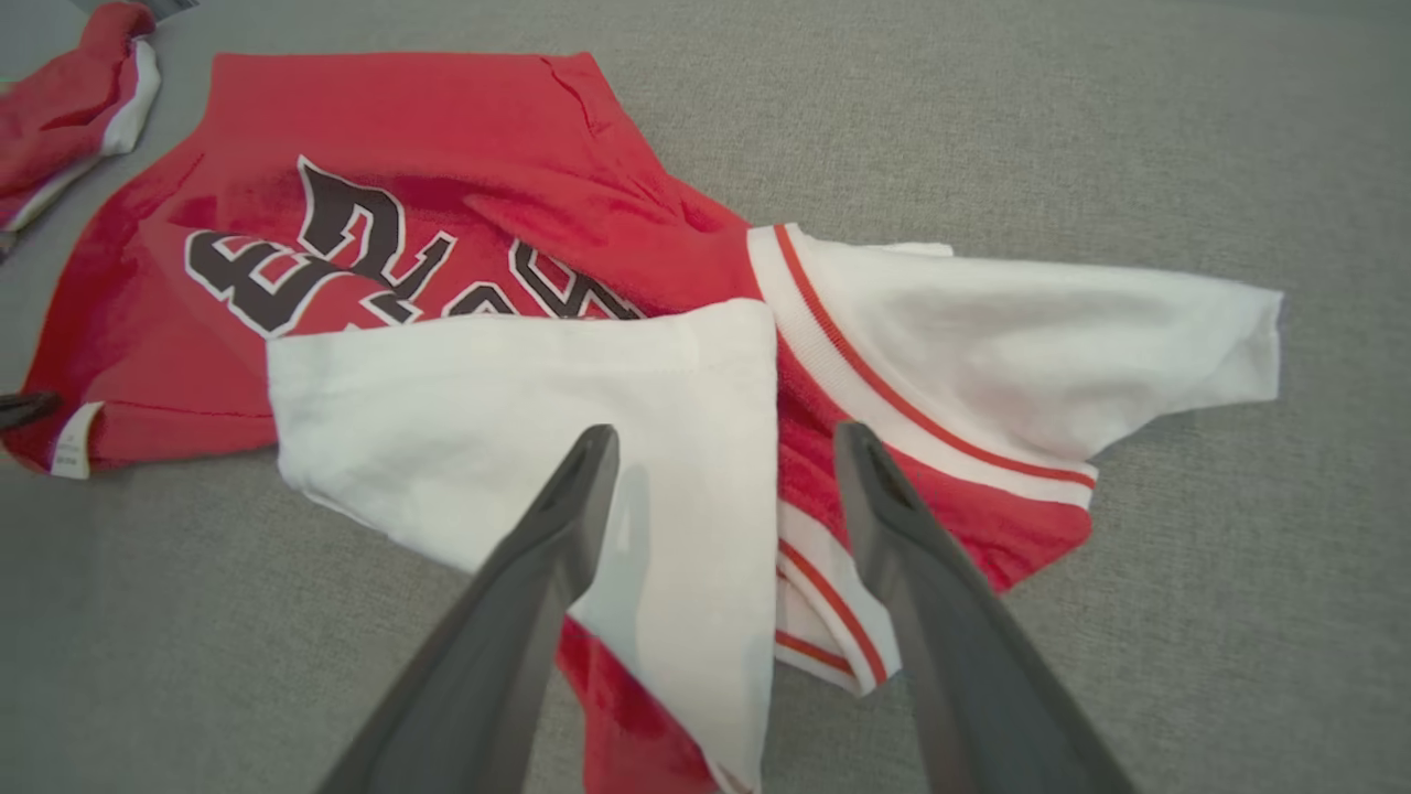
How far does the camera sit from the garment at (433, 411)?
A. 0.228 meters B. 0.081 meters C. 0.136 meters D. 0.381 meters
C
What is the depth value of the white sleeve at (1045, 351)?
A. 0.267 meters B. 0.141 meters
B
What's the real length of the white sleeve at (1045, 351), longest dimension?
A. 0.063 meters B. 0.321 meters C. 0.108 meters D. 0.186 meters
C
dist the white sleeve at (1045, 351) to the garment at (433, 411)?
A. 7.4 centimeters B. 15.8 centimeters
B
